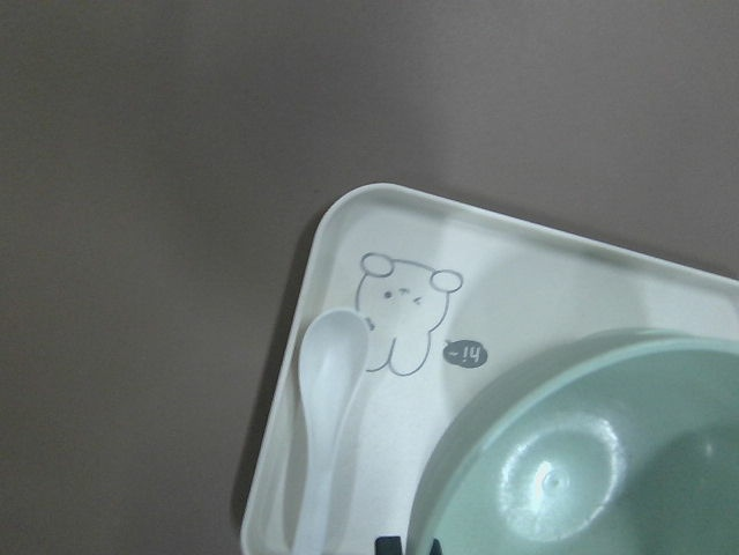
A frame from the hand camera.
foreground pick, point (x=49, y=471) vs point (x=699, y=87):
Point (x=49, y=471).
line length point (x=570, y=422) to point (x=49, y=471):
24.3 cm.
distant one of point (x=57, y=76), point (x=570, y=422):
Point (x=57, y=76).
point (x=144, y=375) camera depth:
26.5 cm.
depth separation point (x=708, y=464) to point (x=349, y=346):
8.2 cm.
